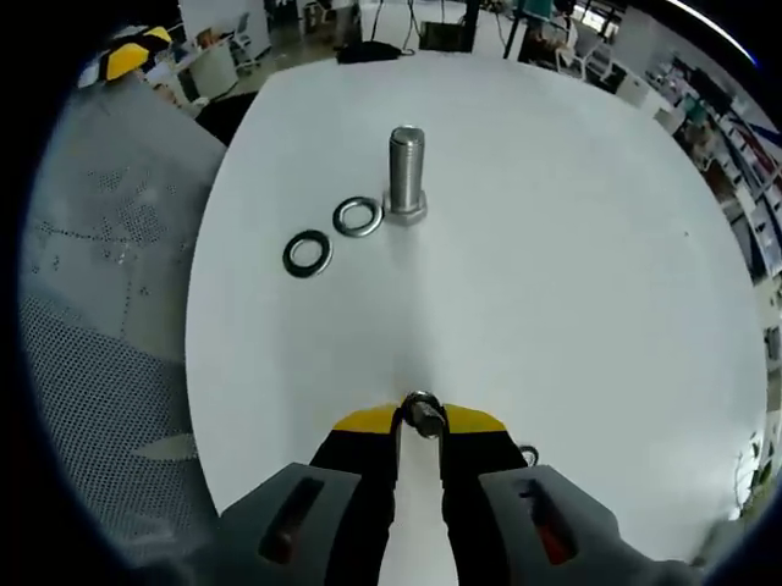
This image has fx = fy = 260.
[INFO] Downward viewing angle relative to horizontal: 69°
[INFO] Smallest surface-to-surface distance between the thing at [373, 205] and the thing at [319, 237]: 0.9 cm
